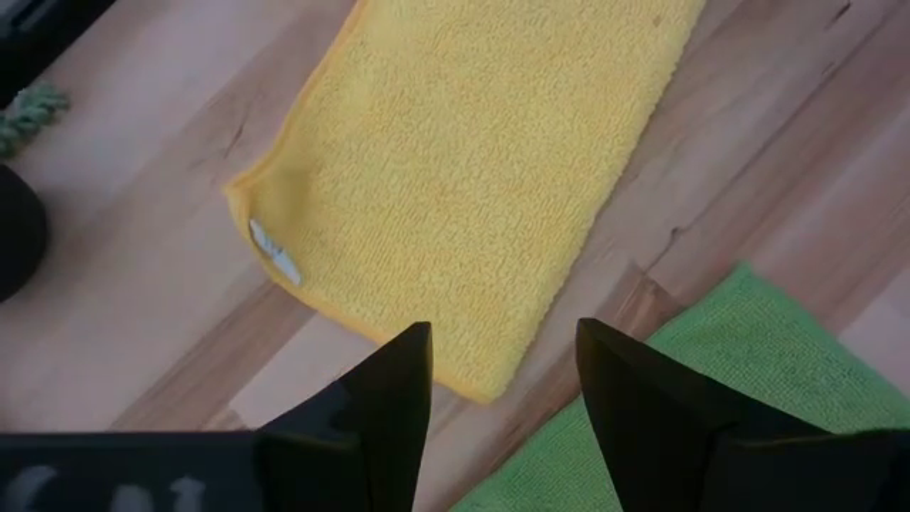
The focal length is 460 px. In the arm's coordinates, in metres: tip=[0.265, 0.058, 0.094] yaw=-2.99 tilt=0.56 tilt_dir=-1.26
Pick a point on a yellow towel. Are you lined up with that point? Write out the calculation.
Yellow towel: pixel (469, 157)
Where the gripper would land: (503, 347)
Gap right in the image ≈ -0.015 m
Gap up in the image ≈ 0.091 m
Image right, in the arm's axes = (cos(yaw), sin(yaw)) = (cos(-2.99), sin(-2.99)) = (-0.989, -0.151)
Image up, in the arm's axes = (-sin(yaw), cos(yaw)) = (0.151, -0.989)
Move = gap right * image right + gap up * image up = -0.015 * (-0.989, -0.151) + 0.091 * (0.151, -0.989) = (0.029, -0.088) m
New position = tip + move = (0.265, 0.058) + (0.029, -0.088) = (0.294, -0.030) m
Distance to move = sqrt(0.029^2 + (-0.088)^2) = 0.093 m
Lined up (within 0.02 m)? 0.093 >= 0.02, so no
